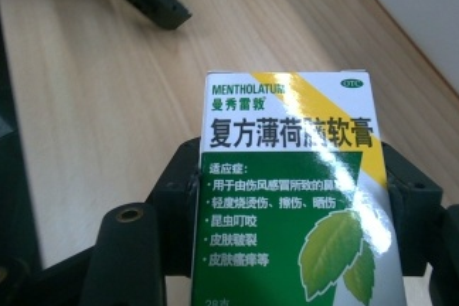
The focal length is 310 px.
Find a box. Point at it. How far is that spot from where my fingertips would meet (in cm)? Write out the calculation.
Where the fingertips would meet: at (278, 165), depth ≈ 11.2 cm
Box: at (295, 241), depth ≈ 7.1 cm
Forward = object depth - fingertip depth = 7.1 - 11.2 = -4.1 cm
Right of the fingertips ≈ 0.1 cm
Down from the fingertips ≈ 1.5 cm
Straight-line distance = √(forward² + right² + down²) = √((-4.1)² + 0.1² + 1.5²) = 4.4 cm
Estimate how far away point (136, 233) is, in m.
0.062
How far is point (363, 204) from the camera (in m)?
0.074
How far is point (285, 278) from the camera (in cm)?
6.8
